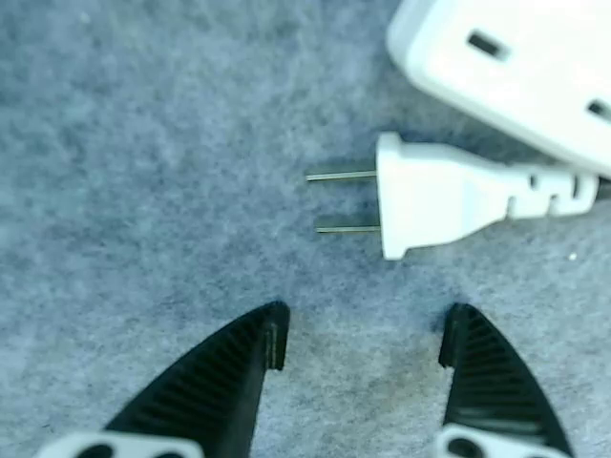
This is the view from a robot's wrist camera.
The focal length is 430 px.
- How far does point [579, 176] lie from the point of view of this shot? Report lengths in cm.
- 8.5 centimeters or so.
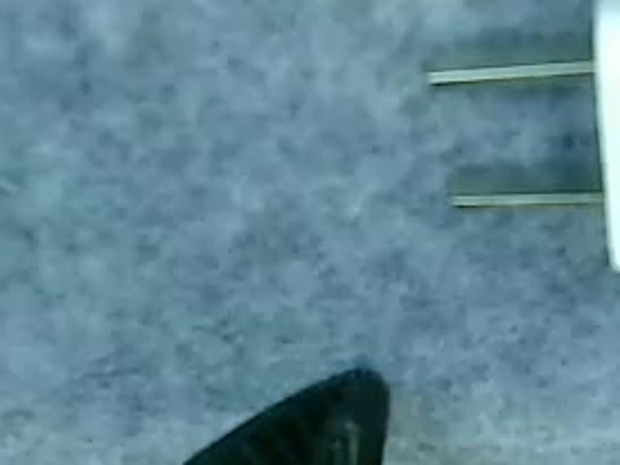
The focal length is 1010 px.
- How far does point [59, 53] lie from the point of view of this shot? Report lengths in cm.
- 10.3 centimeters or so.
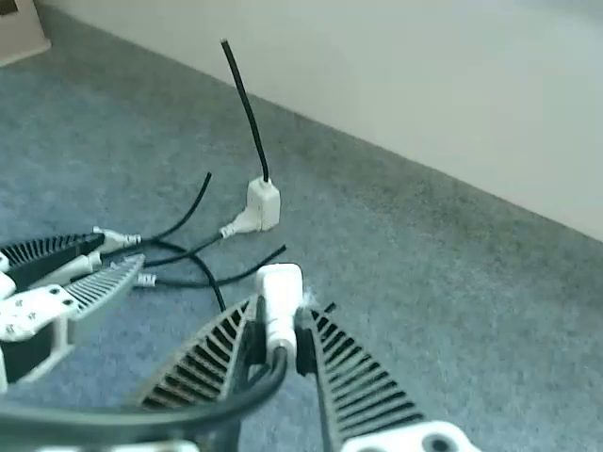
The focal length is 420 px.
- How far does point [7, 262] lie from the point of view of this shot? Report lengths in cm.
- 22.6 centimeters or so.
